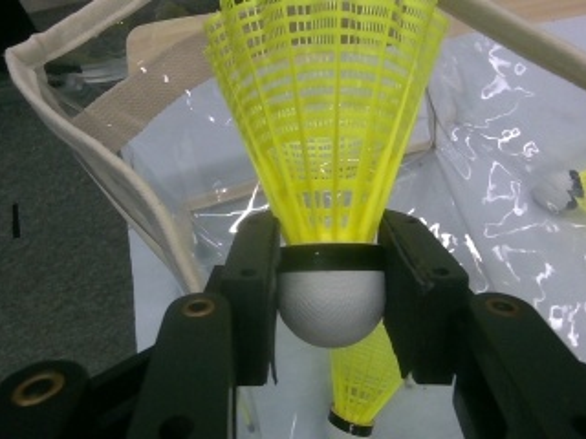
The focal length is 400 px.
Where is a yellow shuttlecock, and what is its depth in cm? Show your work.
Pixel: (365, 370)
Edge pixels: (332, 380), (400, 383)
Span in the image = √((400 − 332)² + (383 − 380)²) = 68 px
True span ≈ 3.9 cm
Depth = focal length × true span / span in the image = 400 × 3.9 / 68 = 22.9 cm
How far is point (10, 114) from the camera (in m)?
1.19
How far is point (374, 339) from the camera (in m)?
0.23
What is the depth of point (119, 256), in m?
1.02
